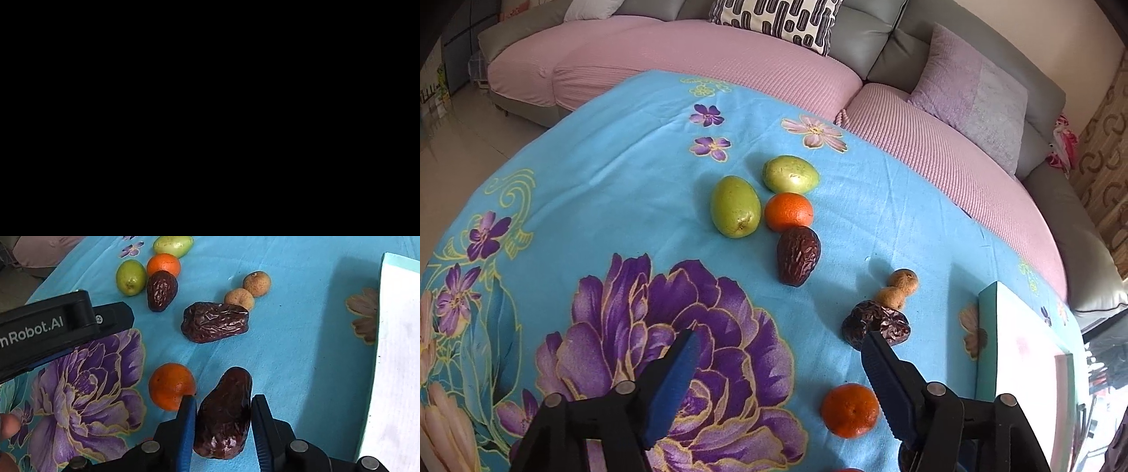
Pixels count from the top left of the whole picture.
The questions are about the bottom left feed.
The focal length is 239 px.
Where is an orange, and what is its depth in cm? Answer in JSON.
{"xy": [171, 385], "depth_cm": 16.3}
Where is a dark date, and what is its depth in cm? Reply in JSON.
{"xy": [224, 415], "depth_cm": 11.7}
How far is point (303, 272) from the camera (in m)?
0.231
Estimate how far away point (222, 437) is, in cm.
11.0
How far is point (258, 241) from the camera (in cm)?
27.5
